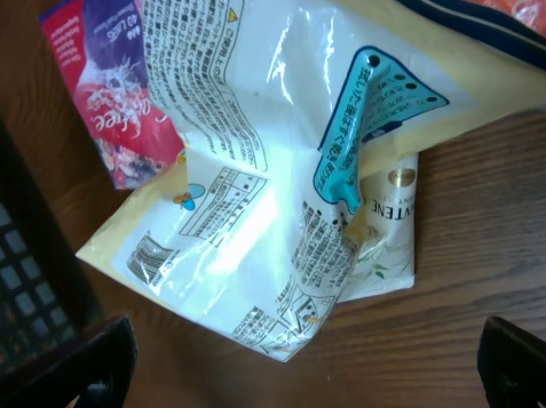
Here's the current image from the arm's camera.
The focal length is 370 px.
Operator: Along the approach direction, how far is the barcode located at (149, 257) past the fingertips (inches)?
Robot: Looks like 2.8 in.
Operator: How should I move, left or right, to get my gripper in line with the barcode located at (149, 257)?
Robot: Going by the photo, left.
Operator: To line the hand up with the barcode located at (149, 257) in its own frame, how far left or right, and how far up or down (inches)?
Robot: The gripper should go 2.8 in left and 0.9 in down.
